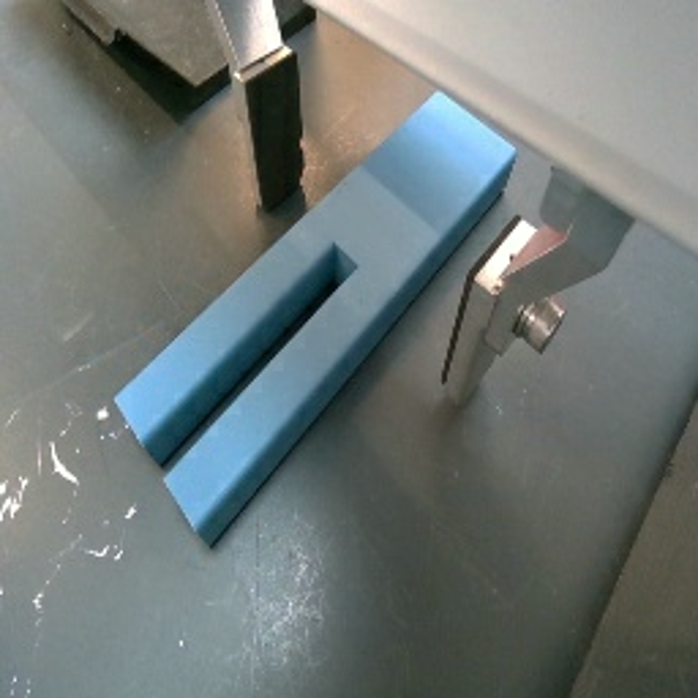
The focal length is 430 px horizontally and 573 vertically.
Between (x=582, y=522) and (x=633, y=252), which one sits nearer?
(x=582, y=522)

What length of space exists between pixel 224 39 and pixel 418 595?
5.74 inches

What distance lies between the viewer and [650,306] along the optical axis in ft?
0.50

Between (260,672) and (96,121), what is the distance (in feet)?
0.60

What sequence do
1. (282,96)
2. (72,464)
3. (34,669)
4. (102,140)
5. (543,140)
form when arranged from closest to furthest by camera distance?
(543,140), (34,669), (72,464), (282,96), (102,140)

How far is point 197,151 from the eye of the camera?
0.18 metres

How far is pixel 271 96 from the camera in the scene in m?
0.15

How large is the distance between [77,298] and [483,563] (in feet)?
0.49

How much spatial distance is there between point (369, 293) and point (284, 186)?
0.06 m

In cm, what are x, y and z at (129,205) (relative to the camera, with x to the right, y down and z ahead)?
(-8.4, -4.3, 16.8)

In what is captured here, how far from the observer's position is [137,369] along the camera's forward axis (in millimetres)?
140

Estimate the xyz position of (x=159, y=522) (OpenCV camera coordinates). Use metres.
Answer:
(-0.052, 0.037, 0.121)

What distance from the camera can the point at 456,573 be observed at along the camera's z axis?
0.12m

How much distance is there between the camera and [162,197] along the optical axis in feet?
0.56

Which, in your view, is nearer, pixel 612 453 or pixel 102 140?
pixel 612 453

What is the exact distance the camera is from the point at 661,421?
0.14 meters

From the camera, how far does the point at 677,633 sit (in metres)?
0.10

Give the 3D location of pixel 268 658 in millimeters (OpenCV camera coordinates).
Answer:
(-19, 59, 108)

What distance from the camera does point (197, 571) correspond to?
116 mm

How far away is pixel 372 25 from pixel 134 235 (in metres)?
0.12

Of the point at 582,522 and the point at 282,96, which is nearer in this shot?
the point at 582,522

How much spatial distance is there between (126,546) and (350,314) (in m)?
0.08

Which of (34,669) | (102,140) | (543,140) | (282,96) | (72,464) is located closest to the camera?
(543,140)
